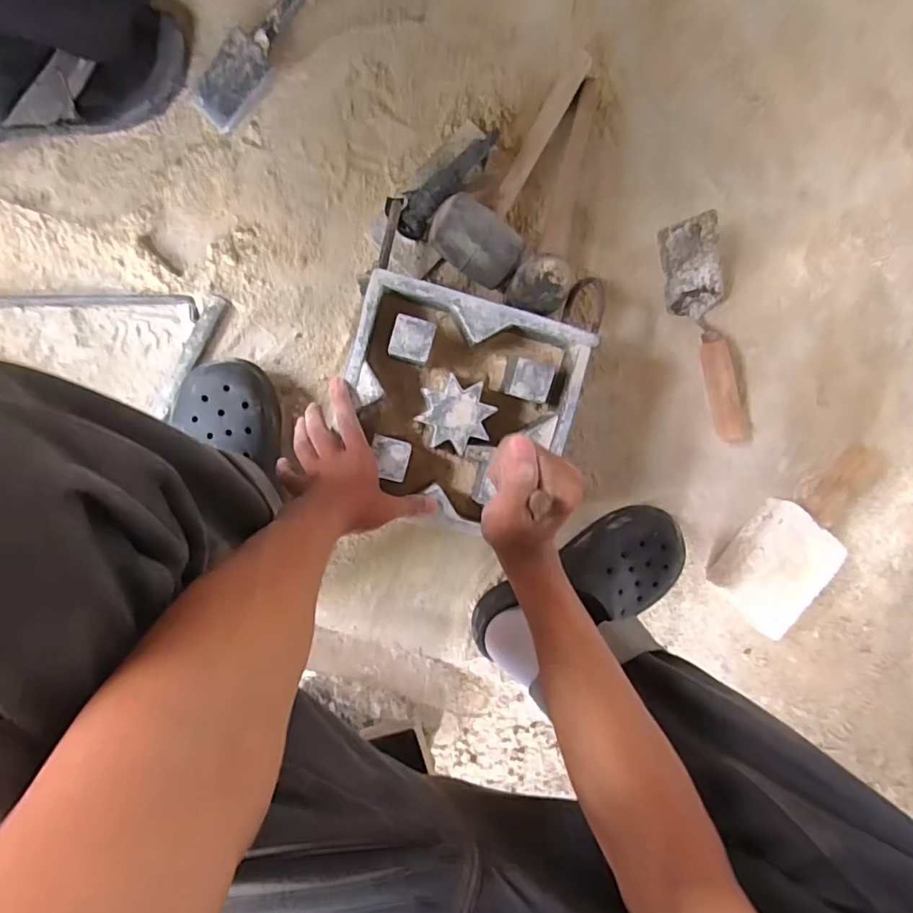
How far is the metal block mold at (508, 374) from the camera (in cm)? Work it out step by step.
Endpoints: (344, 366), (570, 434)
Real size ≈ 24.2 cm
Apparent size = sqrt((570 - 344)^2 + (434 - 366)^2) = 236 px
Focal length ≈ 530 px
Depth = focal length * real size / apparent size = 530 * 24.2 / 236 = 54.3 cm
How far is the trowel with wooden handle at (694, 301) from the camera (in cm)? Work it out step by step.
Endpoints: (686, 218), (722, 441)
Real size ≈ 27.4 cm
Apparent size = sqrt((722 - 686)^2 + (441 - 218)^2) = 226 px
Depth = focal length * real size / apparent size = 530 * 27.4 / 226 = 64.3 cm
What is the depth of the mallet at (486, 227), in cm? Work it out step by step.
Endpoints: (591, 57), (451, 266)
Real size ≈ 28.1 cm
Apparent size = sqrt((591 - 451)^2 + (266 - 57)^2) = 252 px
Depth = focal length * real size / apparent size = 530 * 28.1 / 252 = 59.1 cm
